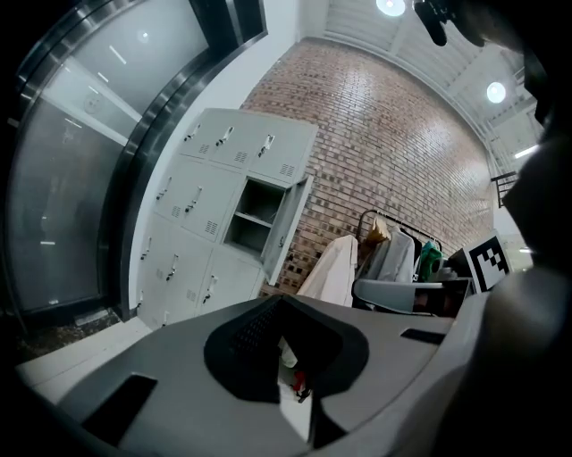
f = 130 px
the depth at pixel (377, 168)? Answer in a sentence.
From the lens, pixel (377, 168) is about 1.173 metres away.
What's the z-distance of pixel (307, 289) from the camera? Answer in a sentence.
The distance from the camera to pixel (307, 289) is 0.852 metres.
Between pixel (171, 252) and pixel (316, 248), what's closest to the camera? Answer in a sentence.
Between pixel (171, 252) and pixel (316, 248), the one closer to the camera is pixel (171, 252).
